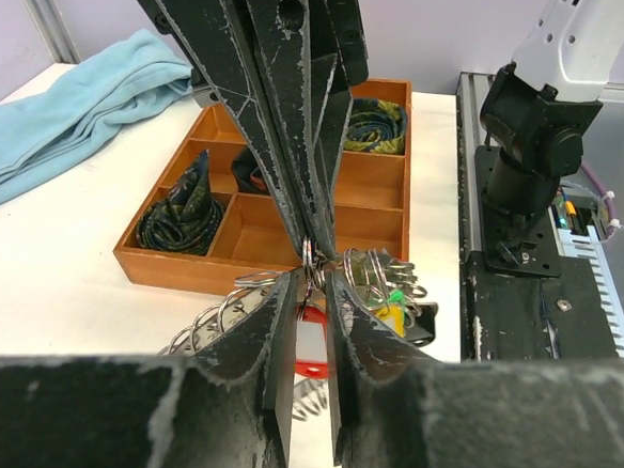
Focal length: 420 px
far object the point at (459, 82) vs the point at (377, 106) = The point at (459, 82).
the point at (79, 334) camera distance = 36.9 cm.
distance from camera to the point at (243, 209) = 42.5 cm.
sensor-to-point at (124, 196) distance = 49.3 cm.
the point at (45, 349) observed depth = 36.1 cm.
